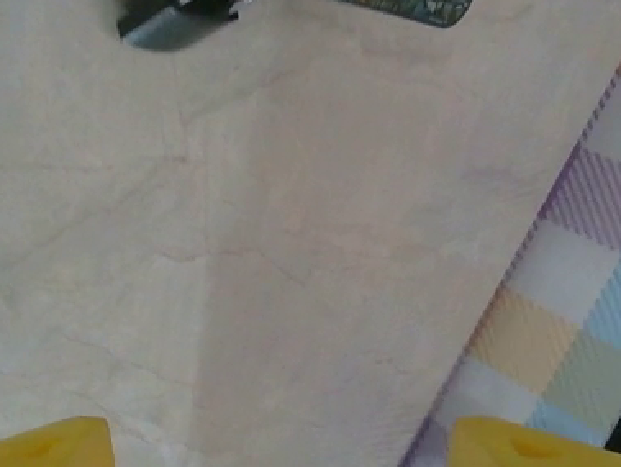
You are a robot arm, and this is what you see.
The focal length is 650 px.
Is point column 362, row 248 less than 86 cm from the camera?
a) No
b) Yes
b
Is point column 571, row 195 less than 150 cm from the camera?
a) Yes
b) No
a
Is point column 471, row 317 less than 30 cm from the camera?
a) Yes
b) No
b
Is point column 387, row 297 less than 30 cm from the camera?
a) No
b) Yes
a
Is point column 277, row 48 less than 10 cm from the camera?
a) Yes
b) No
b
